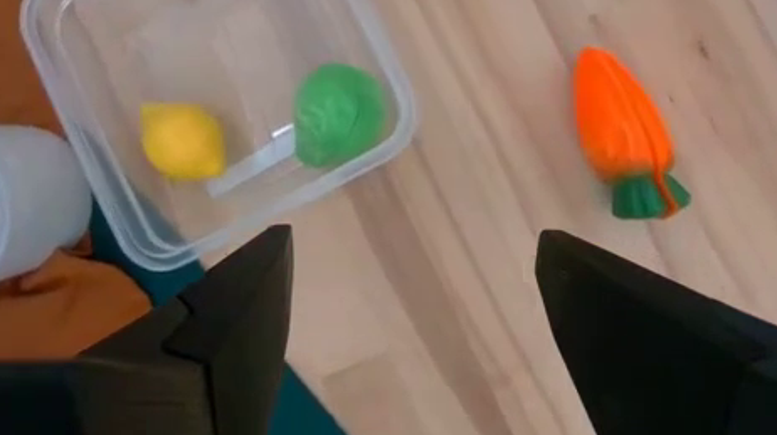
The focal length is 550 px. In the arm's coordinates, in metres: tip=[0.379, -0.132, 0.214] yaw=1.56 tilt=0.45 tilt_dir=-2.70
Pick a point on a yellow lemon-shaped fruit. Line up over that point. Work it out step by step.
Yellow lemon-shaped fruit: at (180, 128)
Going straight down, the gripper lands at: (451, 206)
Offset right in the picture ≈ -0.144 m
Offset up in the picture ≈ 0.041 m
Picture right, in the arm's axes = (cos(yaw), sin(yaw)) = (cos(1.56), sin(1.56)) = (0.011, 1.000)
Picture up, in the arm's axes = (-sin(yaw), cos(yaw)) = (-1.000, 0.011)
Move = offset right × picture right + offset up × picture up = -0.144 × (0.011, 1.000) + 0.041 × (-1.000, 0.011) = (-0.043, -0.144) m
New position = tip + move = (0.379, -0.132) + (-0.043, -0.144) = (0.336, -0.276) m
Distance to move = √((-0.043)² + (-0.144)²) = 0.150 m
Lined up before moving (within 0.02 m)? 0.150 ≥ 0.02, so no
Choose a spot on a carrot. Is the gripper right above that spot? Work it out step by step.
Carrot: at (624, 138)
Going straight down, the gripper lands at: (451, 206)
Offset right in the picture ≈ 0.086 m
Offset up in the picture ≈ 0.036 m
Picture right, in the arm's axes = (cos(yaw), sin(yaw)) = (cos(1.56), sin(1.56)) = (0.011, 1.000)
Picture up, in the arm's axes = (-sin(yaw), cos(yaw)) = (-1.000, 0.011)
Move = offset right × picture right + offset up × picture up = 0.086 × (0.011, 1.000) + 0.036 × (-1.000, 0.011) = (-0.035, 0.086) m
New position = tip + move = (0.379, -0.132) + (-0.035, 0.086) = (0.344, -0.046) m
Distance to move = √((-0.035)² + 0.086²) = 0.093 m
Lined up (within 0.02 m)? 0.093 ≥ 0.02, so no
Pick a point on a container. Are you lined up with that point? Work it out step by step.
Container: at (199, 10)
Going straight down, the gripper lands at: (451, 206)
Offset right in the picture ≈ -0.155 m
Offset up in the picture ≈ 0.119 m
Picture right, in the arm's axes = (cos(yaw), sin(yaw)) = (cos(1.56), sin(1.56)) = (0.011, 1.000)
Picture up, in the arm's axes = (-sin(yaw), cos(yaw)) = (-1.000, 0.011)
Move = offset right × picture right + offset up × picture up = -0.155 × (0.011, 1.000) + 0.119 × (-1.000, 0.011) = (-0.121, -0.154) m
New position = tip + move = (0.379, -0.132) + (-0.121, -0.154) = (0.258, -0.286) m
Distance to move = √((-0.121)² + (-0.154)²) = 0.196 m
Lined up (within 0.02 m)? 0.196 ≥ 0.02, so no
